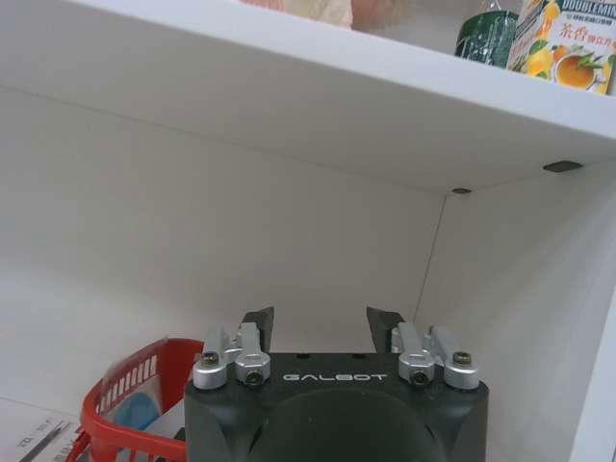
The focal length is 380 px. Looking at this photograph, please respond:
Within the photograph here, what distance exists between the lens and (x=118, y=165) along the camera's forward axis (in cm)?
39.2

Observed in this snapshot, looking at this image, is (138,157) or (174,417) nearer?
(174,417)

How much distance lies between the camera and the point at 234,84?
0.695ft

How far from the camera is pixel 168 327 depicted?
396mm

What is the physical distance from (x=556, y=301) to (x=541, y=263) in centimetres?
2.8

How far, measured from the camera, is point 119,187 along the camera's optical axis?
39.3 centimetres

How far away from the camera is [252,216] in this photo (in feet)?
1.296

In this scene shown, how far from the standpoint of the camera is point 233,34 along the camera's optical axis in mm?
159

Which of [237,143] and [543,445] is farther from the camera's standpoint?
[237,143]

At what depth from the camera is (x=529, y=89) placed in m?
0.161

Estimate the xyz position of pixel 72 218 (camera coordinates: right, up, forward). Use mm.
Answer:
(-244, 17, 393)

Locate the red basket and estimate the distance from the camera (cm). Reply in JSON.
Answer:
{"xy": [121, 397], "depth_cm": 29.4}

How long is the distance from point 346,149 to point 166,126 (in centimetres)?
20.5

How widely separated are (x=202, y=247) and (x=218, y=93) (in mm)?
196

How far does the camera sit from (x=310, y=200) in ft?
1.298

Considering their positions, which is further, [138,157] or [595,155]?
[138,157]

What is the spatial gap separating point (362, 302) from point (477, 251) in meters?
0.139

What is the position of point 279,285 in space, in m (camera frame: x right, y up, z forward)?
(-0.026, -0.054, 0.397)
